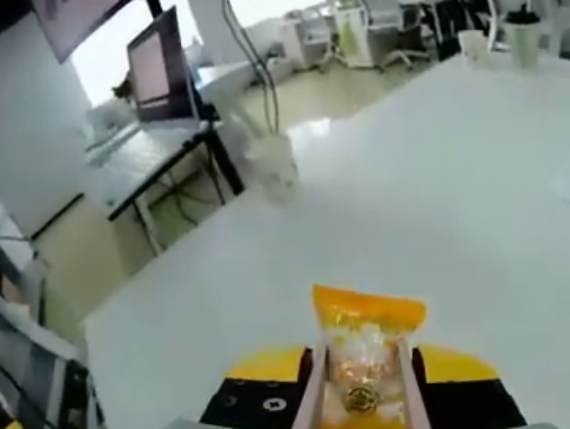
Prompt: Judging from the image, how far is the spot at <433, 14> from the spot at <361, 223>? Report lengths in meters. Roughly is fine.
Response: Approximately 3.52m

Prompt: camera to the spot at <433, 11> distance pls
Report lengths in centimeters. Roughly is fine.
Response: Approximately 281cm

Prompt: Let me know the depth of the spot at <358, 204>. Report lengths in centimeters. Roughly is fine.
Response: Approximately 45cm

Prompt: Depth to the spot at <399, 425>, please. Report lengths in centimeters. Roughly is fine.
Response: Approximately 11cm

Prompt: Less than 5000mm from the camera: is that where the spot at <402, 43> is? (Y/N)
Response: Y

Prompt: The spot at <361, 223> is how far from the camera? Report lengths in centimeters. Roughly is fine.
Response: Approximately 42cm

